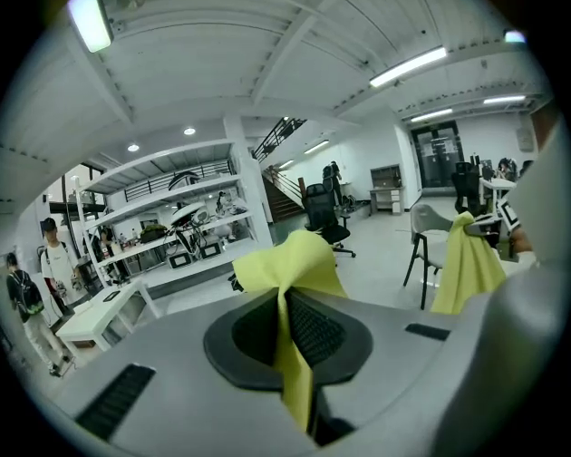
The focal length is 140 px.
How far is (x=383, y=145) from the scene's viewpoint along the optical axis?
2901mm

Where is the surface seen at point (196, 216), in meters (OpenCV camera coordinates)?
(-0.897, -0.117, 1.221)

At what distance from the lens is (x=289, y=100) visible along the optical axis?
6.527 ft

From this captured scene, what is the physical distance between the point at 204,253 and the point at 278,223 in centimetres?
285.2

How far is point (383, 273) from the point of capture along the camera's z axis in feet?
4.579

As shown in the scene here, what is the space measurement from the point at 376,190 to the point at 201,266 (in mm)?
4268

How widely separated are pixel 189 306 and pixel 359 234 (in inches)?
121.33

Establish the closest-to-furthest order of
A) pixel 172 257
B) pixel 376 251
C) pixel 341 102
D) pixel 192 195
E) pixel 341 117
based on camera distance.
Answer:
pixel 172 257, pixel 192 195, pixel 376 251, pixel 341 102, pixel 341 117

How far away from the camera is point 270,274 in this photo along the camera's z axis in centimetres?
11.4

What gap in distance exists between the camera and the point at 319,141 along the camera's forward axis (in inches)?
177.24

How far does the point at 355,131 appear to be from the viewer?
3.399 meters

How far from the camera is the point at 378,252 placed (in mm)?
1834

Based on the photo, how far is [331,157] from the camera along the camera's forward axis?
454.4 centimetres

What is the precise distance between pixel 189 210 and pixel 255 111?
75.00 inches

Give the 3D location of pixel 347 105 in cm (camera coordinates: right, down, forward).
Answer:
(139.5, -269.6, 221.5)

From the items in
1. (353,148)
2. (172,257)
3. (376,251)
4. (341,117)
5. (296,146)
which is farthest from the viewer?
(296,146)

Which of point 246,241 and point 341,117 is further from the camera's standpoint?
point 341,117

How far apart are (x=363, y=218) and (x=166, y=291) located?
4614 mm

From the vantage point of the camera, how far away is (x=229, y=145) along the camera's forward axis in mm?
1353

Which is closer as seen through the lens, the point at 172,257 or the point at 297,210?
the point at 172,257

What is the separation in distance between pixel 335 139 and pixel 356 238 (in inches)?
145.10

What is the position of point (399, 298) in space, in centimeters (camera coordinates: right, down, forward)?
(106.5, 66.9, 99.5)

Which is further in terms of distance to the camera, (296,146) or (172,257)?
(296,146)
